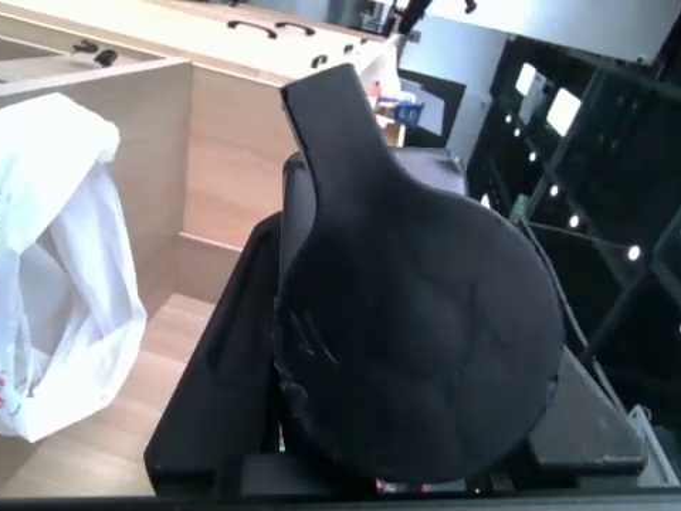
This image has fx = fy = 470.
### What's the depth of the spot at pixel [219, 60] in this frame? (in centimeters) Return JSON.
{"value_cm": 78.0}

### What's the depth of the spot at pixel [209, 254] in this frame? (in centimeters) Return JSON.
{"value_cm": 90.8}

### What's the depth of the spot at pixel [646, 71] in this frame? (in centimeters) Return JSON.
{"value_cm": 423.6}

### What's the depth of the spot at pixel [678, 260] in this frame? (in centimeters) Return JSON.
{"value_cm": 354.5}

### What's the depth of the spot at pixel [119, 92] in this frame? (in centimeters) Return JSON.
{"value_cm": 57.5}

